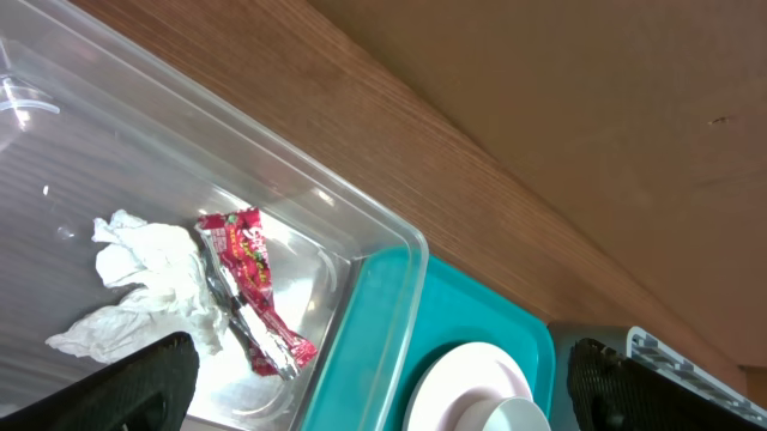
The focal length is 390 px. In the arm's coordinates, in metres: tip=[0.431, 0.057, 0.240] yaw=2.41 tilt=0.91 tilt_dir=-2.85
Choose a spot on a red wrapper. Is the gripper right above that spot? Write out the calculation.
Red wrapper: at (235, 229)
Going straight down, the gripper lands at: (204, 335)
Offset right in the image ~ 0.011 m
Offset up in the image ~ 0.078 m
Image right, in the arm's axes = (cos(yaw), sin(yaw)) = (cos(2.41), sin(2.41)) = (-0.744, 0.668)
Image up, in the arm's axes = (-sin(yaw), cos(yaw)) = (-0.668, -0.744)
Move = offset right * image right + offset up * image up = 0.011 * (-0.744, 0.668) + 0.078 * (-0.668, -0.744) = (-0.060, -0.051) m
Target = tip + move = (0.431, 0.057) + (-0.060, -0.051) = (0.371, 0.006) m
Distance to move = sqrt((-0.060)**2 + (-0.051)**2) = 0.079 m
Lined up (within 0.02 m)? 0.079 >= 0.02, so no
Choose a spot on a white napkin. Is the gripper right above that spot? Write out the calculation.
White napkin: at (150, 255)
Going straight down, the gripper lands at: (204, 335)
Offset right in the image ~ -0.042 m
Offset up in the image ~ 0.054 m
Image right, in the arm's axes = (cos(yaw), sin(yaw)) = (cos(2.41), sin(2.41)) = (-0.744, 0.668)
Image up, in the arm's axes = (-sin(yaw), cos(yaw)) = (-0.668, -0.744)
Move = offset right * image right + offset up * image up = -0.042 * (-0.744, 0.668) + 0.054 * (-0.668, -0.744) = (-0.005, -0.068) m
Target = tip + move = (0.431, 0.057) + (-0.005, -0.068) = (0.426, -0.011) m
Distance to move = sqrt((-0.005)**2 + (-0.068)**2) = 0.068 m
Lined up (within 0.02 m)? 0.068 >= 0.02, so no
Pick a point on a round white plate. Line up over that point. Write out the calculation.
Round white plate: at (475, 375)
Going straight down, the gripper lands at: (204, 335)
Offset right in the image ~ 0.281 m
Offset up in the image ~ -0.042 m
Image right, in the arm's axes = (cos(yaw), sin(yaw)) = (cos(2.41), sin(2.41)) = (-0.744, 0.668)
Image up, in the arm's axes = (-sin(yaw), cos(yaw)) = (-0.668, -0.744)
Move = offset right * image right + offset up * image up = 0.281 * (-0.744, 0.668) + (-0.042) * (-0.668, -0.744) = (-0.181, 0.219) m
Target = tip + move = (0.431, 0.057) + (-0.181, 0.219) = (0.250, 0.276) m
Distance to move = sqrt((-0.181)**2 + 0.219**2) = 0.284 m
Lined up already (within 0.02 m)? 0.284 >= 0.02, so no
